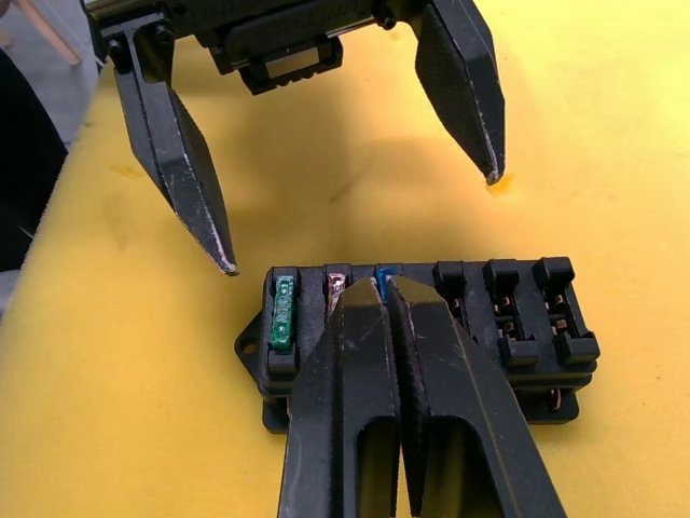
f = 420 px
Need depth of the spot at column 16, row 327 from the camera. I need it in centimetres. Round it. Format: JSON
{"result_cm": 15}

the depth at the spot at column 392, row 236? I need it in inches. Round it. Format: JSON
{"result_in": 6}

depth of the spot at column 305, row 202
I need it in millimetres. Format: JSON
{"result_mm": 170}

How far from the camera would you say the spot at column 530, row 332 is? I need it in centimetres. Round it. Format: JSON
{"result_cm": 12}

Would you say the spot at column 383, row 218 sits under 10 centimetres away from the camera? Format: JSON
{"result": false}

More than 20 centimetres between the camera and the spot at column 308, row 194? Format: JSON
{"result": false}

